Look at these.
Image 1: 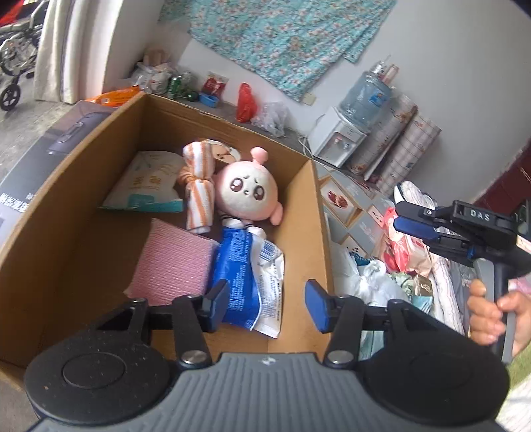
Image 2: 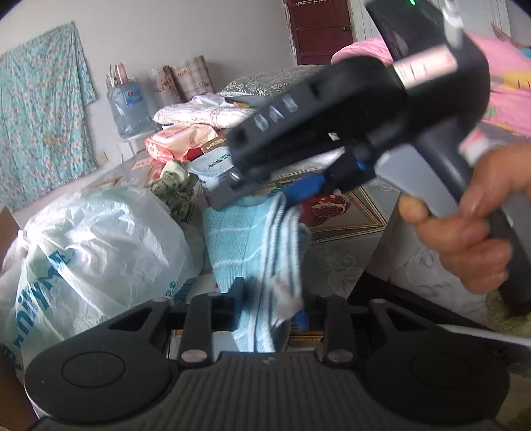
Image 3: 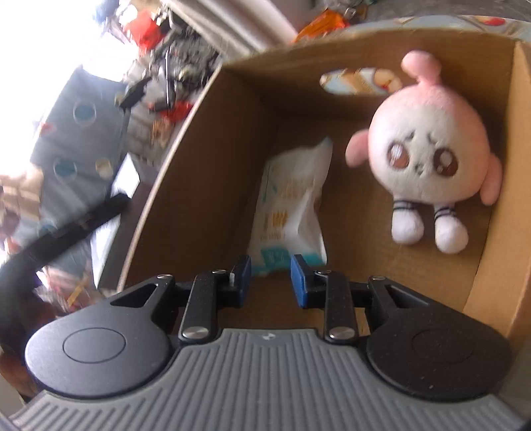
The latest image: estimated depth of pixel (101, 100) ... 1.624 m
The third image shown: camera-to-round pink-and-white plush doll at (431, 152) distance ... 0.145 m
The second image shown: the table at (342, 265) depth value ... 0.220 m
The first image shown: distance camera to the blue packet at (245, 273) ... 0.280 m
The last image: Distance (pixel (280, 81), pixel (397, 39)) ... 0.151 m
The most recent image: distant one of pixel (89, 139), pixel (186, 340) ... pixel (89, 139)
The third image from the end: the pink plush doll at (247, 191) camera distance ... 0.348 m
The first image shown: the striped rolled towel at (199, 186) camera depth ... 0.320 m
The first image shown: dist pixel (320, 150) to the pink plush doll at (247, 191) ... 1.531 m
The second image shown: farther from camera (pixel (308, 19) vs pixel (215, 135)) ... pixel (308, 19)
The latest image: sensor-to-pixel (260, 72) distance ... 0.259 m
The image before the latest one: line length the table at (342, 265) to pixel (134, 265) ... 0.176 m
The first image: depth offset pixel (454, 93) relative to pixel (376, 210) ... 0.744 m
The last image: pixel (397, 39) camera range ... 0.138 m
